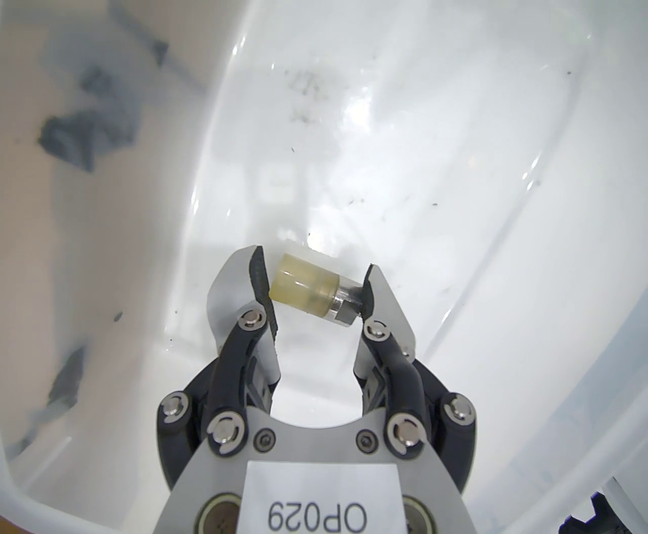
Operator: Distance of the small cylinder at x=304, y=294 from the lens?
Robot: 12.3 cm.
Operator: How far into the scene is pixel x=328, y=20, counting from the camera?
Robot: 10.5 cm.
Operator: Looking at this photo, is pixel x=378, y=415 or pixel x=373, y=243 farther from where the picture was taken?
Robot: Pixel x=373, y=243.
